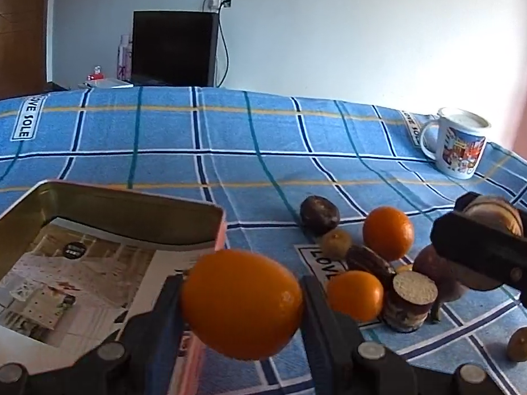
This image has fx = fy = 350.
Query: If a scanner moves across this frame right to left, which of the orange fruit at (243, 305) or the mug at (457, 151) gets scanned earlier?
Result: the mug
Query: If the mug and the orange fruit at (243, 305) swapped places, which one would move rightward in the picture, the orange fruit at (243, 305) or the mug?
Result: the orange fruit
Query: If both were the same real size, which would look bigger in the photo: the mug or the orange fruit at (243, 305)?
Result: the orange fruit
